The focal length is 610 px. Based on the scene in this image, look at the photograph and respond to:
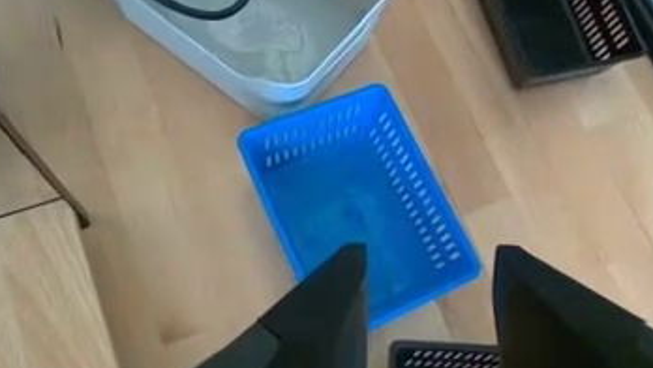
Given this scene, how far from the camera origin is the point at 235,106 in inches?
18.63

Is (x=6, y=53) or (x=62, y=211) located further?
(x=6, y=53)

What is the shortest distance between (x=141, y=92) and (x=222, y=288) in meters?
0.16

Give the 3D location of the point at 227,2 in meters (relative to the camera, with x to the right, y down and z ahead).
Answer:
(-0.079, -0.148, 0.501)

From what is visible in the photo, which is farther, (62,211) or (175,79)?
(175,79)

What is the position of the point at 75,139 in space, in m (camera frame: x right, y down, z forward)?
(-0.178, -0.032, 0.446)

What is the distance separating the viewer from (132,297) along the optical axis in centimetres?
41.6

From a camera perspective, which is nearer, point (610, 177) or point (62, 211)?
point (62, 211)

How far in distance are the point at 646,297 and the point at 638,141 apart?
5.46 inches

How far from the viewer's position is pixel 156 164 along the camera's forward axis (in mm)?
448

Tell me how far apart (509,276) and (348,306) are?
2.7 cm

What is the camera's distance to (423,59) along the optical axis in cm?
51.3

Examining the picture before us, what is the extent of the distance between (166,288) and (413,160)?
0.19 meters

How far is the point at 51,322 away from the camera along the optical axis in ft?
1.20

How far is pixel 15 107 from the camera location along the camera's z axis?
1.475ft

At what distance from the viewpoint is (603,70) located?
513 millimetres

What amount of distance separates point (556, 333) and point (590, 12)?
53.8cm

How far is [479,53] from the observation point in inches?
20.61

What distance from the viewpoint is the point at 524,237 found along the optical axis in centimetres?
47.2

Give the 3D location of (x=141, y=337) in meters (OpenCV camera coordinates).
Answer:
(-0.120, 0.100, 0.408)

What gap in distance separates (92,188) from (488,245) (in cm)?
29.4
